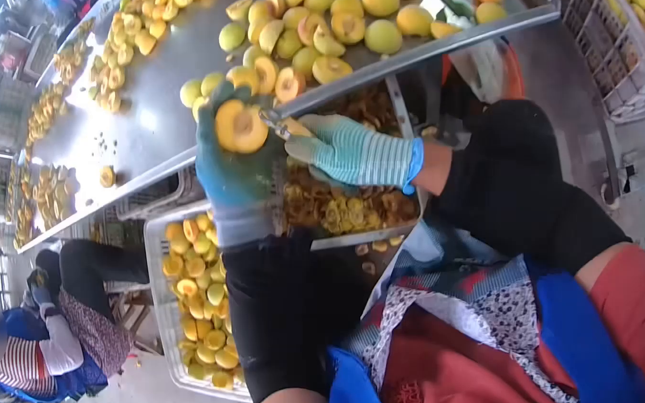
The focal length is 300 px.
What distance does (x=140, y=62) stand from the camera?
2.173 feet

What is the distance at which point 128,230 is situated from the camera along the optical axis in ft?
3.277

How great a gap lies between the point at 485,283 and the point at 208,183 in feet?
0.987

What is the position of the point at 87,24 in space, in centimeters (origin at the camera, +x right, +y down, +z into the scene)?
(-115.4, -85.9, 90.9)

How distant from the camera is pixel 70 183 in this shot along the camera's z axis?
2.427 feet

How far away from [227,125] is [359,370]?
29.0 centimetres

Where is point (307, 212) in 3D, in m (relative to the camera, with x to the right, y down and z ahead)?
(-0.034, 0.025, 0.674)

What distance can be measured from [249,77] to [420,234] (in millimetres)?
369

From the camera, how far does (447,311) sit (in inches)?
8.94

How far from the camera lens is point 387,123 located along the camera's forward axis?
2.444 feet

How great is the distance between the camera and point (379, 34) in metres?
0.395

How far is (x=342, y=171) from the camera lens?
292 millimetres

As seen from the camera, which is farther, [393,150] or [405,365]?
[393,150]

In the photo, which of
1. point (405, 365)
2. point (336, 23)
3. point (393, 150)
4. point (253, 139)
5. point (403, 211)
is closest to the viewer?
point (405, 365)

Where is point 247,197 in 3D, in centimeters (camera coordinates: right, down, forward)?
(-7.8, -0.4, 30.1)

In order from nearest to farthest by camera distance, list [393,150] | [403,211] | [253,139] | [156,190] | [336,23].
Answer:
[393,150] < [253,139] < [336,23] < [403,211] < [156,190]

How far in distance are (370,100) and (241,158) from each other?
1.716 feet

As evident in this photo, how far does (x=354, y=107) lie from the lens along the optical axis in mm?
724

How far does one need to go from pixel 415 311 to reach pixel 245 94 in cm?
30.5

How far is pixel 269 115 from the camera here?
30.2cm

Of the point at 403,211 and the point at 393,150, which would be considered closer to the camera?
the point at 393,150

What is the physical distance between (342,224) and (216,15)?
59.7 cm

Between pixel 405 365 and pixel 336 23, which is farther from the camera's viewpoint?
pixel 336 23
